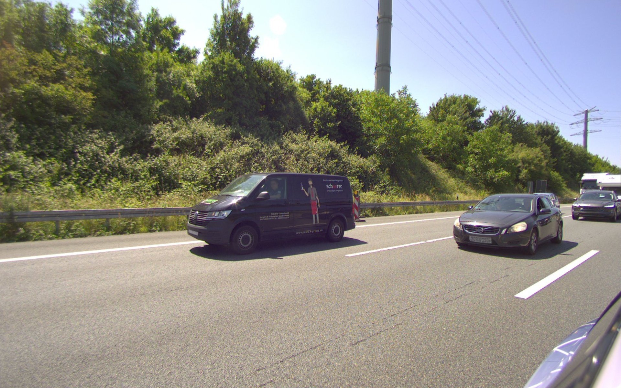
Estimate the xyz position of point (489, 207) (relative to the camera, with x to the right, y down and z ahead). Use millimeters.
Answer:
(5705, 505, 10025)

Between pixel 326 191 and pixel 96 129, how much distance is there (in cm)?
1411

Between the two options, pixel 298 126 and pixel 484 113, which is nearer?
pixel 298 126

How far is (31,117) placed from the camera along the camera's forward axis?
46.5ft

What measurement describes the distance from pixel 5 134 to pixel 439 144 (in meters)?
39.1

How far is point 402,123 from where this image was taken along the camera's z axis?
28.0 m

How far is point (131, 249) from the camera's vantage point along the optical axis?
7.78 meters

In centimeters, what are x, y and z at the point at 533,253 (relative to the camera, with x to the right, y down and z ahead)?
(544, 145, 769)

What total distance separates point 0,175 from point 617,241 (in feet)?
67.6

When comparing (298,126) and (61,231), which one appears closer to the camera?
(61,231)

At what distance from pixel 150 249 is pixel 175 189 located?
6.19 m

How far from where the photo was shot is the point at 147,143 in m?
16.9

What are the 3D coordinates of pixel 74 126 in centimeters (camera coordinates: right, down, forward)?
(-1087, -287, 1505)

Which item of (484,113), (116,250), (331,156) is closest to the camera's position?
(116,250)

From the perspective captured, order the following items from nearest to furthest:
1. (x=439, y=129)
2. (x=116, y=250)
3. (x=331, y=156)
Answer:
1. (x=116, y=250)
2. (x=331, y=156)
3. (x=439, y=129)

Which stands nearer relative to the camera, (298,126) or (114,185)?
(114,185)

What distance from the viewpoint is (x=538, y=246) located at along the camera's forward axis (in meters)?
8.71

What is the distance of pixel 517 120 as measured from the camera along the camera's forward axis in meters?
60.7

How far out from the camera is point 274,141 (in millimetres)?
23536

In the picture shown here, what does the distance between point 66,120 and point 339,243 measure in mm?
13691

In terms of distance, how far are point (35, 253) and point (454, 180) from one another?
1405 inches

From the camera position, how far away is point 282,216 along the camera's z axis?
8.11 metres

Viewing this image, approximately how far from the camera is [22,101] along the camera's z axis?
45.5ft
